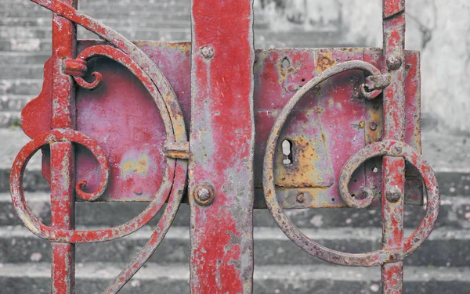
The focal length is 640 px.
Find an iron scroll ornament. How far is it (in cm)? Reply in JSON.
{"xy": [344, 185], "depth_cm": 60.8}
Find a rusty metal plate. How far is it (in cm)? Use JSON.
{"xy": [274, 87], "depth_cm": 62.5}
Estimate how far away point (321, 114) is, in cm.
62.6
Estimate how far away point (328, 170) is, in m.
0.627
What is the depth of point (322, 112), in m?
0.626
